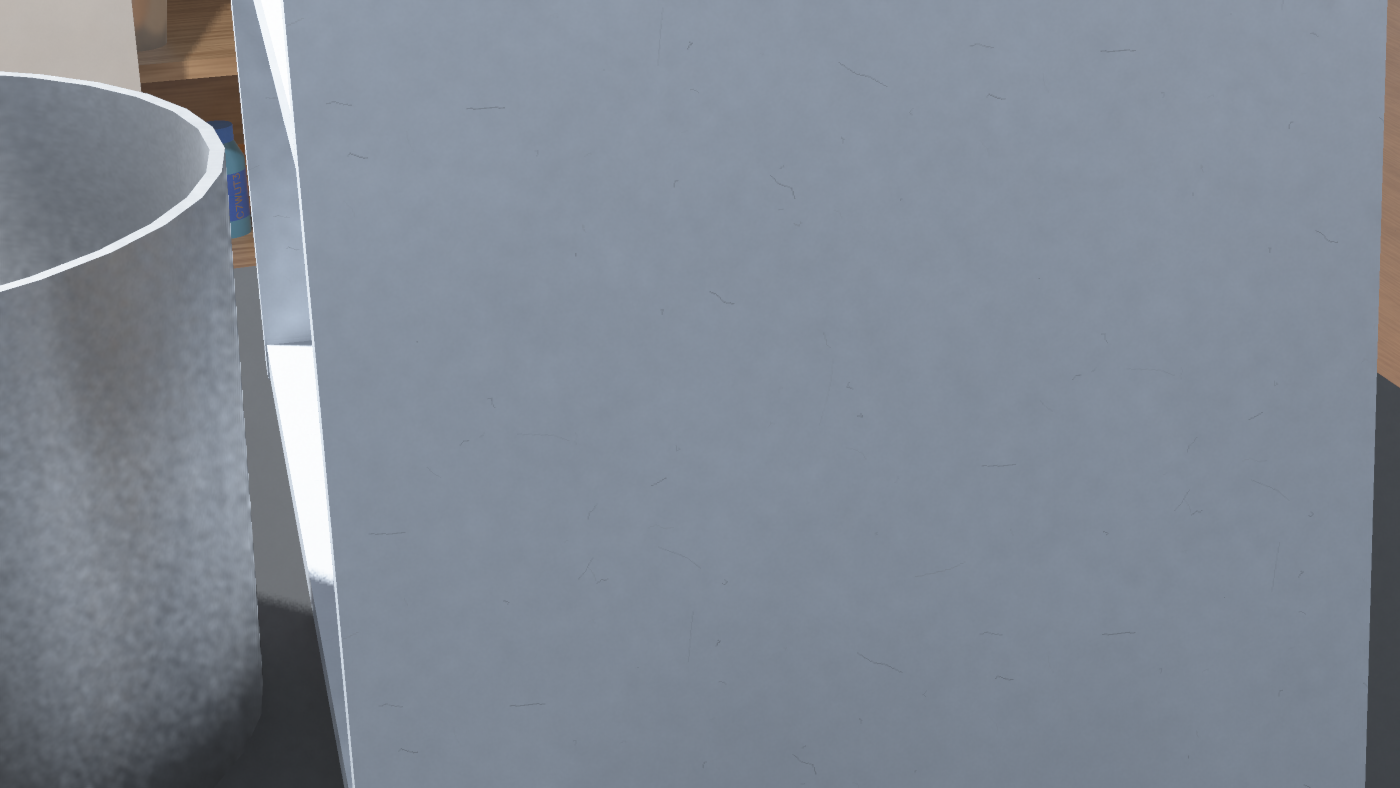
Measured from the camera, the farther of point (232, 59) and point (107, 434) is point (232, 59).
In the real scene, point (433, 235) and point (431, 183) are separated by 0.009 metres, point to point.
From the lens, point (1223, 559) is about 0.569 metres away.
The camera is separated from point (317, 220) by 0.518 metres.
Straight-line distance, point (232, 59) to point (107, 434): 2.015 metres.
The range from the camera to point (158, 620) is 0.594 metres.
The range from the camera to point (433, 235) is 0.522 metres.
